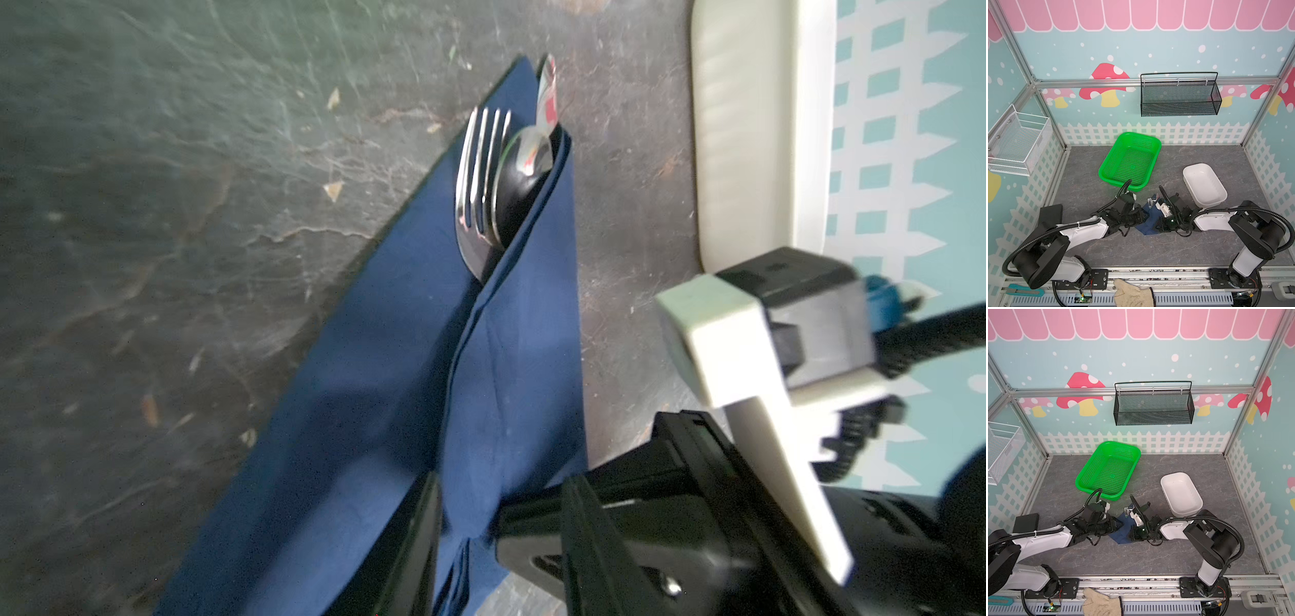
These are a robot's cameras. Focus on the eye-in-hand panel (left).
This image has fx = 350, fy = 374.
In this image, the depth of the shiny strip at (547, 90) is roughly 0.157 meters.
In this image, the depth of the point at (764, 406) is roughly 0.099 meters.
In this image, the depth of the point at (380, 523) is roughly 0.112 meters.
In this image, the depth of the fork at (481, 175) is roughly 0.132 meters.
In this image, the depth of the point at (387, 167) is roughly 0.112 meters.
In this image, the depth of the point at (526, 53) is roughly 0.149 meters.
